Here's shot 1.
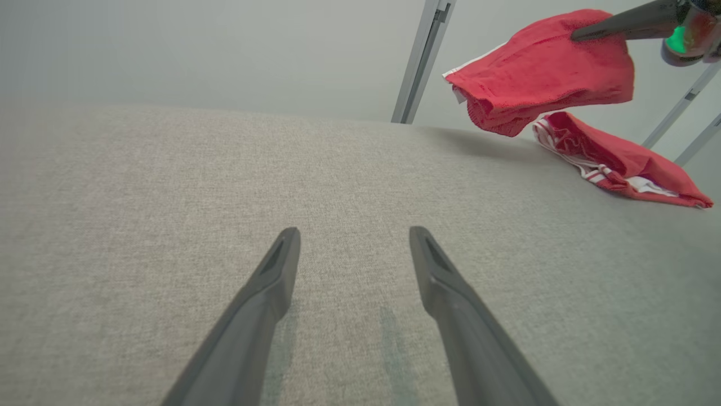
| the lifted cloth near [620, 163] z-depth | 31.3 cm |
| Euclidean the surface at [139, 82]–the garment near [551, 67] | 66.0 cm |
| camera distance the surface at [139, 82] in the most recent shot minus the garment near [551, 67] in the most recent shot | 24.3 cm |
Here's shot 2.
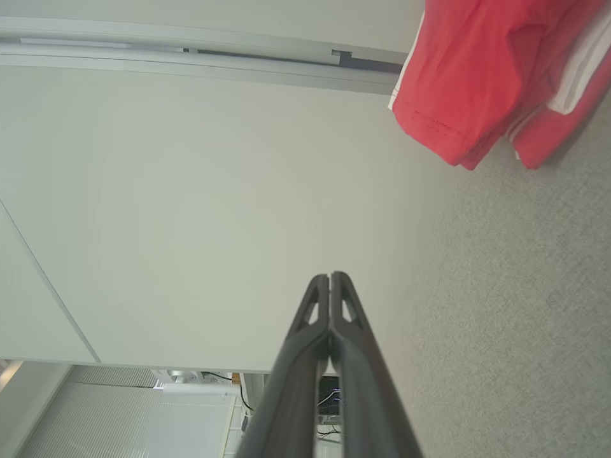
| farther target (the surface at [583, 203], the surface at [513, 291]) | the surface at [513, 291] |
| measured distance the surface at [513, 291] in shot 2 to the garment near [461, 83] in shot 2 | 14.8 cm |
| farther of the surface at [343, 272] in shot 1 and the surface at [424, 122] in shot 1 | the surface at [424, 122] in shot 1 |
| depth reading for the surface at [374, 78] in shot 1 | 61.6 cm |
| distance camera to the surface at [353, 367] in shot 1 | 11.7 cm |
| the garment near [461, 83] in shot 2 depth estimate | 19.9 cm |
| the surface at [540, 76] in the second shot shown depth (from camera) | 16.9 cm |
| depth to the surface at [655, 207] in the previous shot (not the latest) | 31.0 cm |
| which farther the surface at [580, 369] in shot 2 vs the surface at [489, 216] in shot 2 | the surface at [489, 216] in shot 2 |
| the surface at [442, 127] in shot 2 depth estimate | 20.8 cm |
